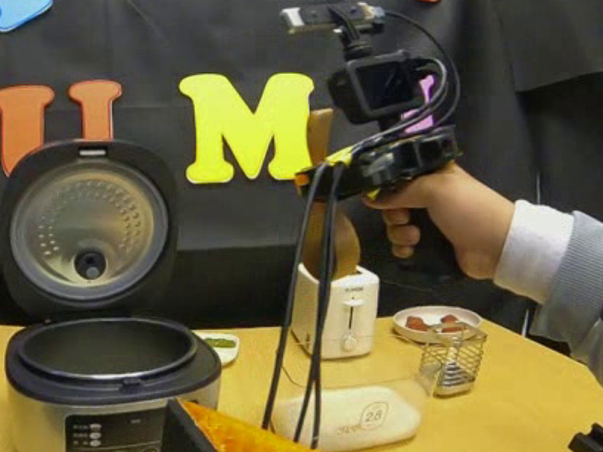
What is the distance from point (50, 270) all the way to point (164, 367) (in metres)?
0.212

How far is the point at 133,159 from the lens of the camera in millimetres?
503

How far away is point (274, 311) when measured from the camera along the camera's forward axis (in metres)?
1.152

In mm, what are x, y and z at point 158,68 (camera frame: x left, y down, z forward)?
(316, -429, 1030)

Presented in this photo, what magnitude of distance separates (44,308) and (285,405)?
0.345 metres

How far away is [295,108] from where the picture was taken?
1.148 m

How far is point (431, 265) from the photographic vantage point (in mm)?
394

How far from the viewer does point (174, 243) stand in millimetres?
573

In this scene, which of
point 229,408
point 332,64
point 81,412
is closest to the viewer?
point 81,412

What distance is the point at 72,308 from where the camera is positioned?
0.510 metres

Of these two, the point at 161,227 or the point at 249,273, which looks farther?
the point at 249,273

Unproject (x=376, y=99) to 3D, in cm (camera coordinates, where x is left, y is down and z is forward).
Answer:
(-7.2, -11.5, 38.8)

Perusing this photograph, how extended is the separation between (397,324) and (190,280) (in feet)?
1.617

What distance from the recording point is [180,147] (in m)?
1.060

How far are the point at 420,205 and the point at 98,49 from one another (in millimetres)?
929

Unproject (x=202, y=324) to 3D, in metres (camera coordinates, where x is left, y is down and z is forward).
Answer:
(0.226, 0.269, 1.095)

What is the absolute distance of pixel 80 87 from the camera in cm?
96.0

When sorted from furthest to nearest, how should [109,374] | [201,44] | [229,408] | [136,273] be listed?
[201,44] > [229,408] > [136,273] > [109,374]

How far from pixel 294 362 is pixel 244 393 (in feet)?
0.518

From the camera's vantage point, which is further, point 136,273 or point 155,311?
point 155,311

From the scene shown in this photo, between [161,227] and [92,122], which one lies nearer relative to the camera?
[161,227]

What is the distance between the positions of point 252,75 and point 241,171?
10.71 inches

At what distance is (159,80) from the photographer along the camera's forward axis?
40.69 inches
